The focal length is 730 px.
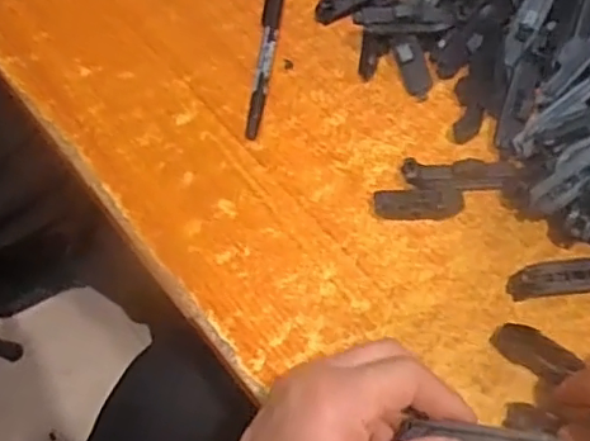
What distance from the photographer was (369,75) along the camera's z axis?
0.495m

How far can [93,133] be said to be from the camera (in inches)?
18.63

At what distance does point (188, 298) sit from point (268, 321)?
47mm

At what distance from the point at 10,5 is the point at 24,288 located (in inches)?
23.19

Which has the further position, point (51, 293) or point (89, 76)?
point (51, 293)

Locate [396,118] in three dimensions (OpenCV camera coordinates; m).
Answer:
(0.067, -0.067, 0.477)

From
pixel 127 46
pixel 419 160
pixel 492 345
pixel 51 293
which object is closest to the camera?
pixel 492 345

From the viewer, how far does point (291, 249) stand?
42.8 cm

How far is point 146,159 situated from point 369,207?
14.2 cm

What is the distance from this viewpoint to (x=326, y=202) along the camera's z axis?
0.445 meters

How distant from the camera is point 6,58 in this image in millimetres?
507

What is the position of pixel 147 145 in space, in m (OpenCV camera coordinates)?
(-0.092, -0.047, 0.469)

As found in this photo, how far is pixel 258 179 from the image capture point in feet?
1.488

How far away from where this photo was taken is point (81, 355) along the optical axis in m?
1.049

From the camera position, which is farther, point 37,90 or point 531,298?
point 37,90

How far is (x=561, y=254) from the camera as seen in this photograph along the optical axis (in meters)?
0.421

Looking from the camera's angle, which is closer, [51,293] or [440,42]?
[440,42]

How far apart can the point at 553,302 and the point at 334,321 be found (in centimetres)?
12.6

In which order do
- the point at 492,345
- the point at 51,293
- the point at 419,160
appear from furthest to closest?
the point at 51,293 → the point at 419,160 → the point at 492,345

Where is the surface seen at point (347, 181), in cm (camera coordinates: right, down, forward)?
(3.2, -2.4, 45.2)

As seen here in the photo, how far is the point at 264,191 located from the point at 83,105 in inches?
5.33

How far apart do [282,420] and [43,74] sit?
310 mm

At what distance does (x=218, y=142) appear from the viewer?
47.2 cm
